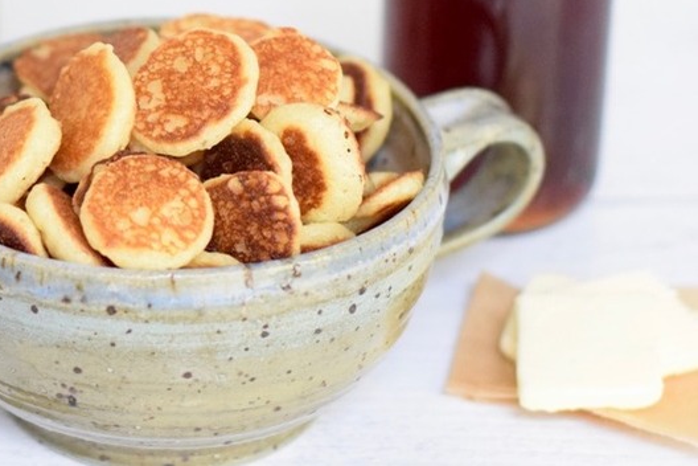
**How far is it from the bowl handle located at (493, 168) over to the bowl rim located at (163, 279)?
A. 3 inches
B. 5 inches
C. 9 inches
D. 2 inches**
B.

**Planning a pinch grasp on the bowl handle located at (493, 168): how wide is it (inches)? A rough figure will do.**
1 inch

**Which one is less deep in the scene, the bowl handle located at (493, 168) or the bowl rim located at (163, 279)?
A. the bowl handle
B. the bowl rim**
B.

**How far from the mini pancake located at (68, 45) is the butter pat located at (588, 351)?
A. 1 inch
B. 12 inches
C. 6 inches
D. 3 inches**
C.

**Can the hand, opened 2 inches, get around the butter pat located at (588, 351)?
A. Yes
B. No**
A.

